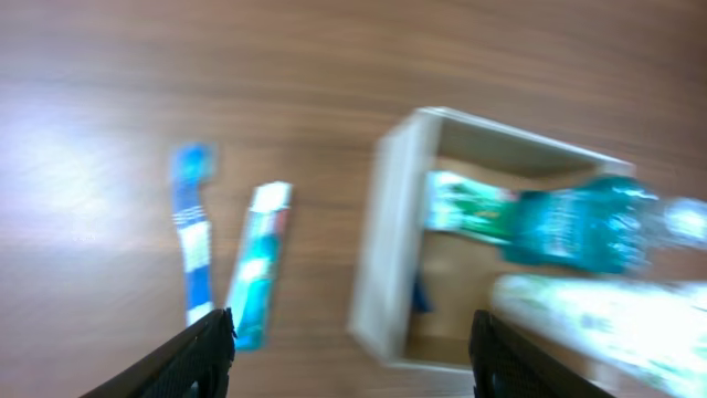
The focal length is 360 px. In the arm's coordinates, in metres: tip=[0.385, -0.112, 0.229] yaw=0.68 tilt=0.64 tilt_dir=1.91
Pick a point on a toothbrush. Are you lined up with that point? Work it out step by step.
Toothbrush: at (193, 237)
Where the gripper would land if lowered vertically: (286, 273)
Error right in the picture ≈ -0.082 m
Error up in the picture ≈ 0.031 m
Picture right, in the arm's axes = (cos(yaw), sin(yaw)) = (cos(0.68), sin(0.68)) = (0.778, 0.629)
Picture up, in the arm's axes = (-sin(yaw), cos(yaw)) = (-0.629, 0.778)
Move = error right × picture right + error up × picture up = -0.082 × (0.778, 0.629) + 0.031 × (-0.629, 0.778) = (-0.083, -0.027) m
Target = tip + move = (0.385, -0.112) + (-0.083, -0.027) = (0.302, -0.139) m
Length of the move = √((-0.083)² + (-0.027)²) = 0.087 m
Lined up (within 0.02 m)? 0.087 ≥ 0.02, so no
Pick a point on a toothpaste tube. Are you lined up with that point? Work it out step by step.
Toothpaste tube: at (260, 265)
Where the gripper would land if lowered vertically: (286, 273)
Error right in the picture ≈ -0.024 m
Error up in the picture ≈ 0.007 m
Picture right, in the arm's axes = (cos(yaw), sin(yaw)) = (cos(0.68), sin(0.68)) = (0.778, 0.629)
Picture up, in the arm's axes = (-sin(yaw), cos(yaw)) = (-0.629, 0.778)
Move = error right × picture right + error up × picture up = -0.024 × (0.778, 0.629) + 0.007 × (-0.629, 0.778) = (-0.023, -0.010) m
Target = tip + move = (0.385, -0.112) + (-0.023, -0.010) = (0.362, -0.122) m
Length of the move = √((-0.023)² + (-0.010)²) = 0.025 m
Lined up (within 0.02 m)? 0.025 ≥ 0.02, so no
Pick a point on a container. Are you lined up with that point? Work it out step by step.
Container: at (387, 243)
Where the gripper would land if lowered vertically: (286, 273)
Error right in the picture ≈ 0.070 m
Error up in the picture ≈ 0.026 m
Picture right, in the arm's axes = (cos(yaw), sin(yaw)) = (cos(0.68), sin(0.68)) = (0.778, 0.629)
Picture up, in the arm's axes = (-sin(yaw), cos(yaw)) = (-0.629, 0.778)
Move = error right × picture right + error up × picture up = 0.070 × (0.778, 0.629) + 0.026 × (-0.629, 0.778) = (0.038, 0.064) m
Target = tip + move = (0.385, -0.112) + (0.038, 0.064) = (0.423, -0.048) m
Length of the move = √(0.038² + 0.064²) = 0.074 m
Lined up (within 0.02 m)? 0.074 ≥ 0.02, so no
